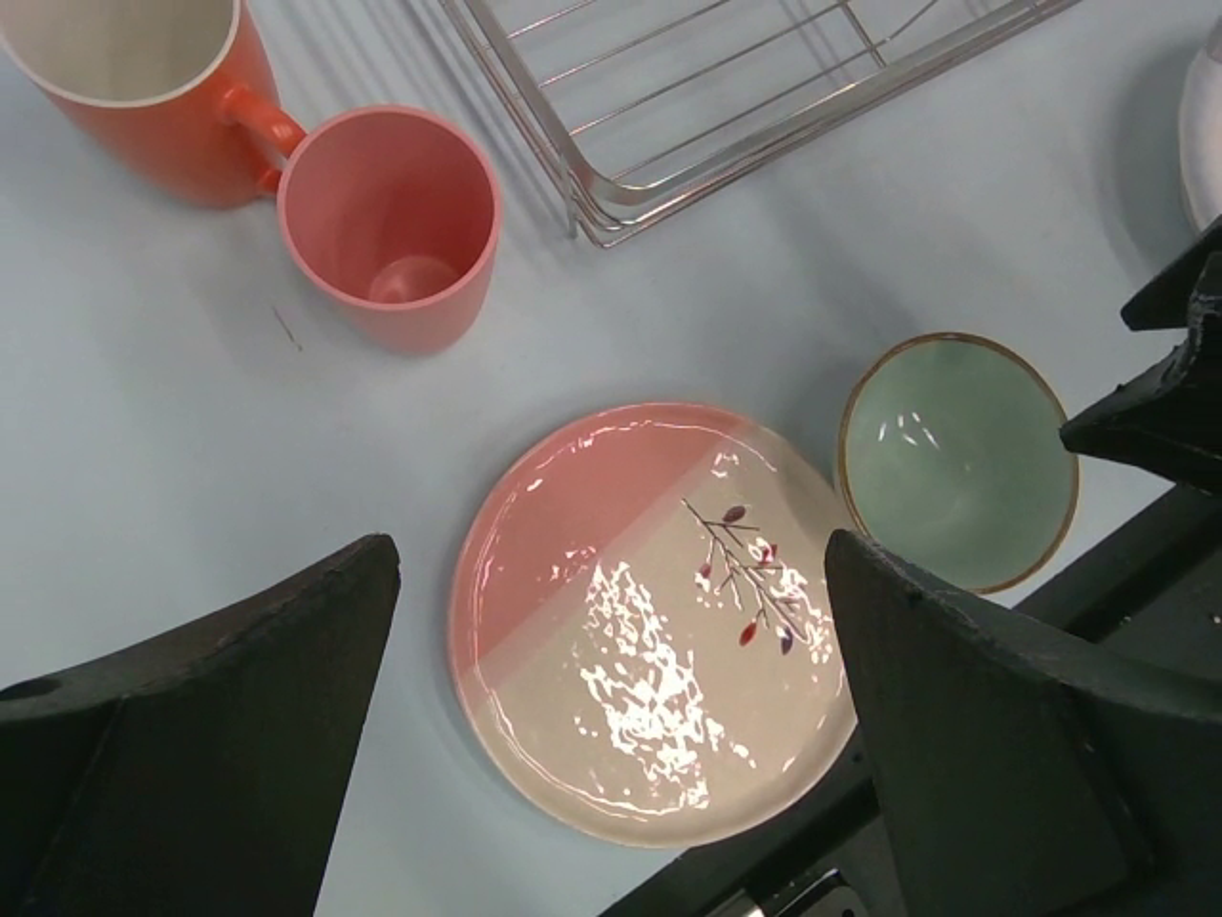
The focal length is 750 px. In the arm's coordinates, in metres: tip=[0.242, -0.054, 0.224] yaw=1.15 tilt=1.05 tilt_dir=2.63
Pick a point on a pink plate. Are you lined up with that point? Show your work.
Pink plate: pixel (659, 621)
Spot straight below the gripper: (552, 573)
Gap right in the picture ≈ 0.051 m
Gap up in the picture ≈ -0.023 m
Picture right, in the arm's axes = (cos(yaw), sin(yaw)) = (cos(1.15), sin(1.15)) = (0.408, 0.913)
Picture up, in the arm's axes = (-sin(yaw), cos(yaw)) = (-0.913, 0.408)
Move = gap right × picture right + gap up × picture up = 0.051 × (0.408, 0.913) + (-0.023) × (-0.913, 0.408) = (0.042, 0.037) m
Goal = tip + move = (0.242, -0.054) + (0.042, 0.037) = (0.284, -0.017) m
Length of the move = √(0.042² + 0.037²) = 0.056 m
Lined up (within 0.02 m)? 0.056 ≥ 0.02, so no
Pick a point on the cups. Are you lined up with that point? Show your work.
Cups: pixel (392, 220)
Spot straight below the gripper: (552, 573)
Gap right in the picture ≈ -0.074 m
Gap up in the picture ≈ 0.154 m
Picture right, in the arm's axes = (cos(yaw), sin(yaw)) = (cos(1.15), sin(1.15)) = (0.408, 0.913)
Picture up, in the arm's axes = (-sin(yaw), cos(yaw)) = (-0.913, 0.408)
Move = gap right × picture right + gap up × picture up = -0.074 × (0.408, 0.913) + 0.154 × (-0.913, 0.408) = (-0.171, -0.005) m
Goal = tip + move = (0.242, -0.054) + (-0.171, -0.005) = (0.071, -0.059) m
Length of the move = √((-0.171)² + (-0.005)²) = 0.171 m
Lined up (within 0.02 m)? 0.171 ≥ 0.02, so no
